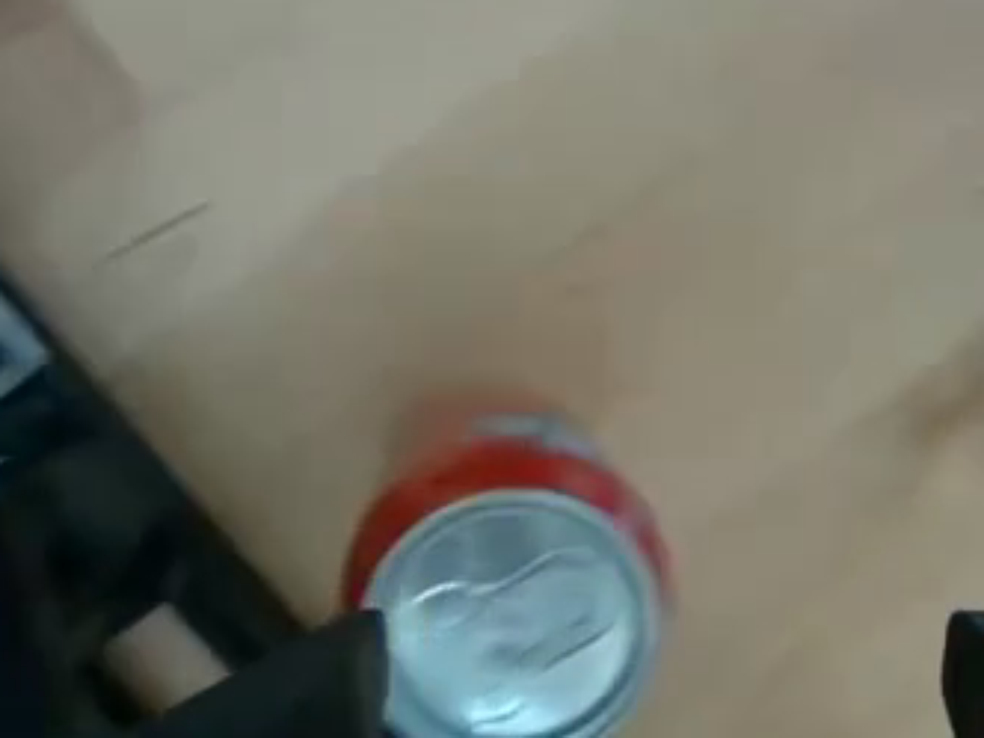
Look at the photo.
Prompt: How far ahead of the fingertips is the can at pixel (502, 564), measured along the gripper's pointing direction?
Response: Counting only the direction the gripper points, the can at pixel (502, 564) is ahead of the jaw tips by 69 mm.

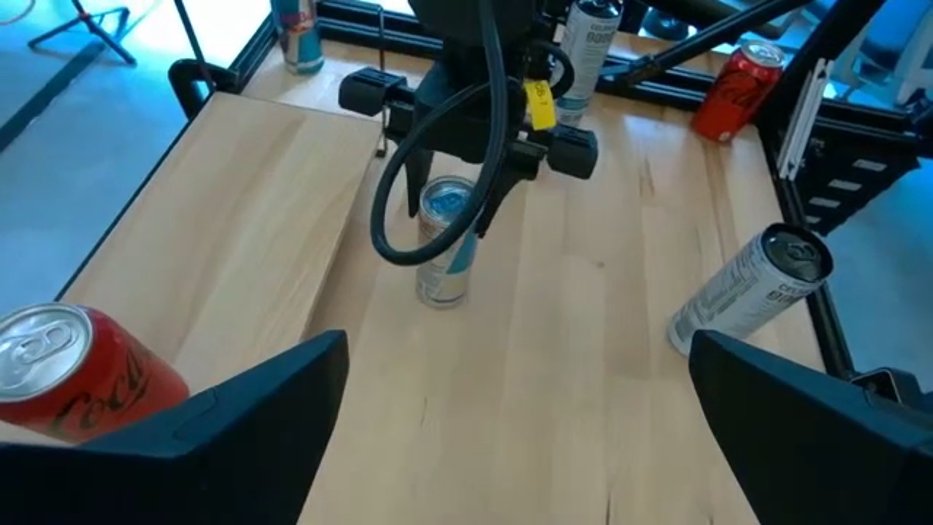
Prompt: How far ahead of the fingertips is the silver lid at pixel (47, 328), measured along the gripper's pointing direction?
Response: Counting only the direction the gripper points, the silver lid at pixel (47, 328) is ahead of the jaw tips by 119 mm.

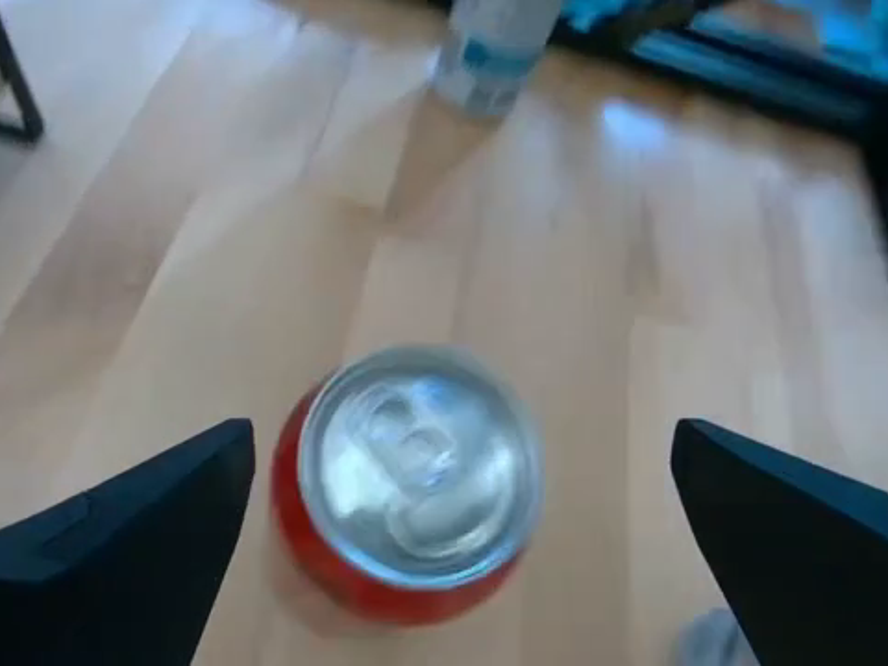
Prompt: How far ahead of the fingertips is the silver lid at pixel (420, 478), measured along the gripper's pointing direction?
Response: Counting only the direction the gripper points, the silver lid at pixel (420, 478) is ahead of the jaw tips by 22 mm.

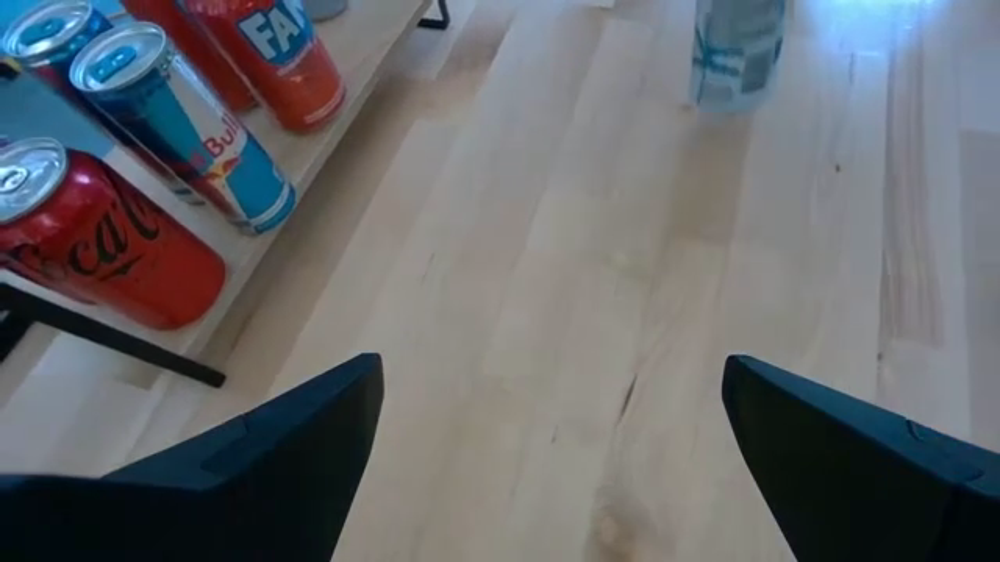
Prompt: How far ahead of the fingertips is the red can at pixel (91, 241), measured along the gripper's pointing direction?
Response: Counting only the direction the gripper points, the red can at pixel (91, 241) is ahead of the jaw tips by 151 mm.

